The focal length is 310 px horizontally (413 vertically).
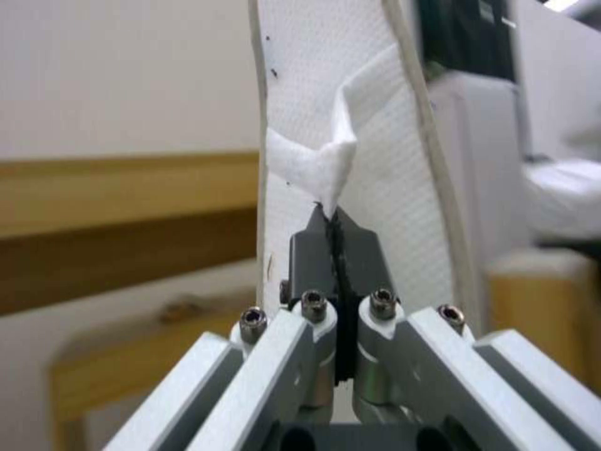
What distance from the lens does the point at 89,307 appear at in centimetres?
100.4

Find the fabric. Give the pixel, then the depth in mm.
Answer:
(325, 164), 151 mm

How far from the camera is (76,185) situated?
1.818ft

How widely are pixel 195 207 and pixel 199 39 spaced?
92.0 cm

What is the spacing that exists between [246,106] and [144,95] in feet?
1.411

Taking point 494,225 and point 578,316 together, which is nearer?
point 578,316

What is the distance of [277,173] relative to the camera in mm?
173

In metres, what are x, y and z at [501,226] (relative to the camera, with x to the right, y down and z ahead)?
(0.858, 0.015, 1.296)

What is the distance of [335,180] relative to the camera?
0.146m

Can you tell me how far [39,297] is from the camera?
2.458 ft

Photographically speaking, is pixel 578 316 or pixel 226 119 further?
pixel 226 119

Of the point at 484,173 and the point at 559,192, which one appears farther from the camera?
the point at 559,192

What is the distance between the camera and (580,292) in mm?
920

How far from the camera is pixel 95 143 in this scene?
3.644 feet

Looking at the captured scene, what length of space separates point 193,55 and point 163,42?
12.2 centimetres

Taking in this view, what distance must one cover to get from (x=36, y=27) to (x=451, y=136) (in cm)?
160.8

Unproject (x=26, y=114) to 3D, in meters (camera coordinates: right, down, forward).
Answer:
(-0.936, -0.271, 1.011)

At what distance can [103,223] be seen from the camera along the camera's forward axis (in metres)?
0.568
